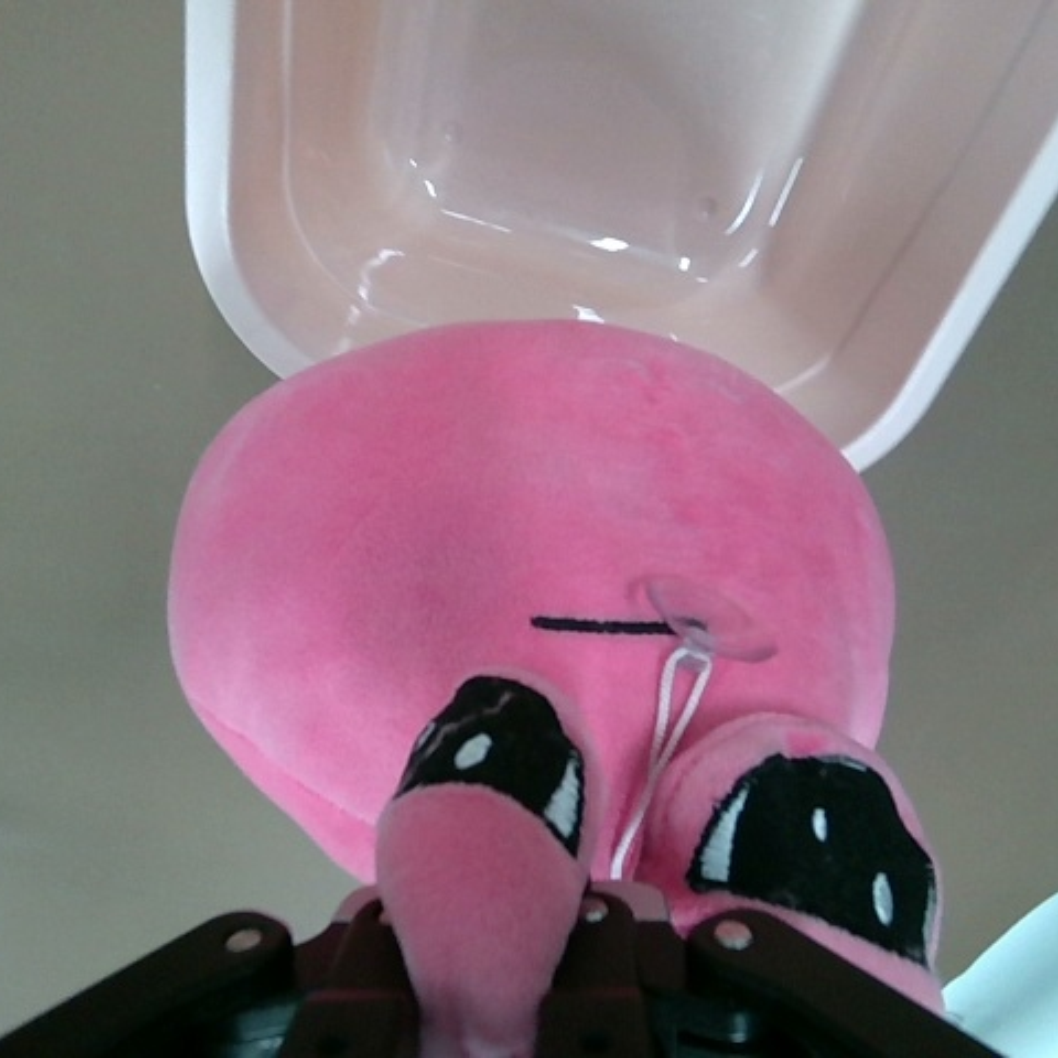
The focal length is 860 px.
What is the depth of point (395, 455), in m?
0.182
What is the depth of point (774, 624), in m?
0.171
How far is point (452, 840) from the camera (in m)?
0.113
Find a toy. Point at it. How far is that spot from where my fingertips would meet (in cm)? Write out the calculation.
Where the fingertips would meet: pixel (518, 843), depth ≈ 16.4 cm
Toy: pixel (532, 594), depth ≈ 16.7 cm
Forward = object depth - fingertip depth = 16.7 - 16.4 = 0.3 cm
Right of the fingertips ≈ 0.3 cm
Down from the fingertips ≈ -4.8 cm
Straight-line distance = √(forward² + right² + down²) = √(0.3² + 0.3² + (-4.8)²) = 4.8 cm
